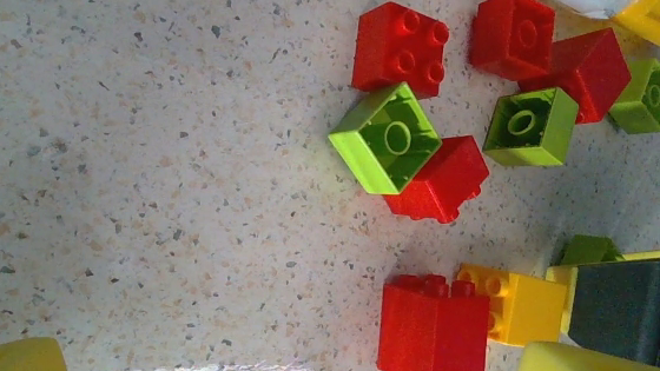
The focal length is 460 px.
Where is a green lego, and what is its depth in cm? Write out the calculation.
Position in the image: (385, 137)
Opposite edges: (349, 168), (424, 115)
Apparent size = √((424 − 349)² + (168 − 115)²) = 92 px
Actual size ≈ 3.7 cm
Depth = focal length × actual size ÷ apparent size = 460 × 3.7 ÷ 92 = 18.5 cm
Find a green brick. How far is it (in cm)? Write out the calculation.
Position in the image: (634, 112)
Opposite edges: (634, 61), (634, 133)
Apparent size = 133 − 61 = 72 px
Actual size ≈ 4.3 cm
Depth = focal length × actual size ÷ apparent size = 460 × 4.3 ÷ 72 = 27.5 cm
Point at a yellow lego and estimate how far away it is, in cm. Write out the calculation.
Position in the image: (527, 304)
Opposite edges: (500, 342), (514, 273)
Apparent size = √((514 − 500)² + (342 − 273)²) = 70 px
Actual size ≈ 3.1 cm
Depth = focal length × actual size ÷ apparent size = 460 × 3.1 ÷ 70 = 20.4 cm
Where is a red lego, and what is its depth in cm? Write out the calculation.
Position in the image: (402, 41)
Opposite edges: (356, 44), (442, 55)
Apparent size = √((442 − 356)² + (55 − 44)²) = 87 px
Actual size ≈ 3.6 cm
Depth = focal length × actual size ÷ apparent size = 460 × 3.6 ÷ 87 = 19.0 cm
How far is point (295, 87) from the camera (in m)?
0.18
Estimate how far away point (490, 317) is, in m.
0.20
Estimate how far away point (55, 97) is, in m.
0.14
